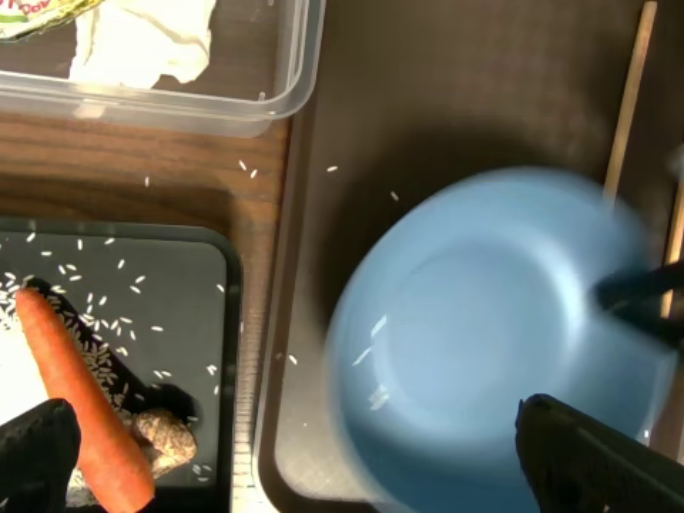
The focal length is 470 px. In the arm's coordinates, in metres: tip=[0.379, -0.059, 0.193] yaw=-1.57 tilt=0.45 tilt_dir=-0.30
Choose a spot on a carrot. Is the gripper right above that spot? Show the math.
Carrot: pixel (113, 460)
Going straight down, the gripper lands at: (250, 301)
Error right in the image ≈ -0.073 m
Error up in the image ≈ -0.079 m
Image right, in the arm's axes = (cos(yaw), sin(yaw)) = (cos(-1.57), sin(-1.57)) = (0.001, -1.000)
Image up, in the arm's axes = (-sin(yaw), cos(yaw)) = (1.000, 0.001)
Move = error right × image right + error up × image up = -0.073 × (0.001, -1.000) + (-0.079) × (1.000, 0.001) = (-0.079, 0.073) m
New position = tip + move = (0.379, -0.059) + (-0.079, 0.073) = (0.300, 0.014) m
Distance to move = √((-0.079)² + 0.073²) = 0.108 m
Lined up (within 0.02 m)? 0.108 ≥ 0.02, so no
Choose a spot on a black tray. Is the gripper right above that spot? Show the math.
Black tray: pixel (185, 257)
Going straight down, the gripper lands at: (250, 301)
Error right in the image ≈ -0.040 m
Error up in the image ≈ 0.028 m
Image right, in the arm's axes = (cos(yaw), sin(yaw)) = (cos(-1.57), sin(-1.57)) = (0.001, -1.000)
Image up, in the arm's axes = (-sin(yaw), cos(yaw)) = (1.000, 0.001)
Move = error right × image right + error up × image up = -0.040 × (0.001, -1.000) + 0.028 × (1.000, 0.001) = (0.028, 0.040) m
New position = tip + move = (0.379, -0.059) + (0.028, 0.040) = (0.407, -0.019) m
Distance to move = √(0.028² + 0.040²) = 0.049 m
Lined up (within 0.02 m)? 0.049 ≥ 0.02, so no
